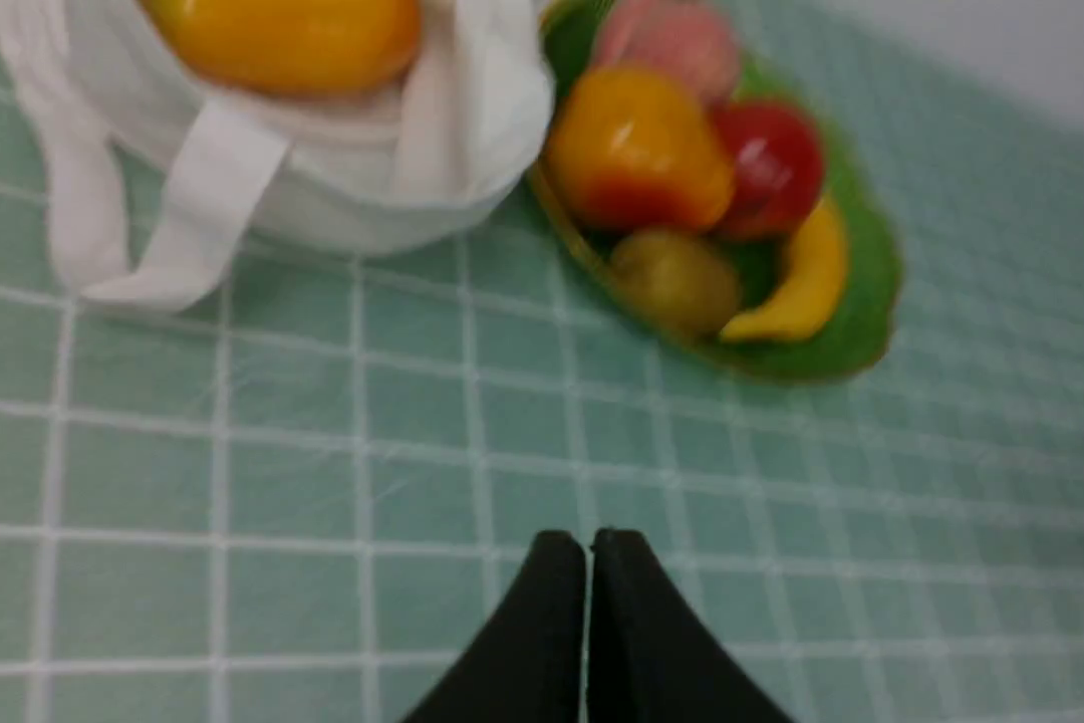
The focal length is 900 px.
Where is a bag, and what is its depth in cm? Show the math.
Pixel: (455, 127)
Endpoints: (44, 156), (536, 156)
Apparent size = 536 - 44 = 492 px
Real size ≈ 16.6 cm
Depth = focal length · real size / apparent size = 900 · 16.6 / 492 = 30.4 cm
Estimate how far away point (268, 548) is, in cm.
30.1
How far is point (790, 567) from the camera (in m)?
0.437
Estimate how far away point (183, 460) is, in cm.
29.8
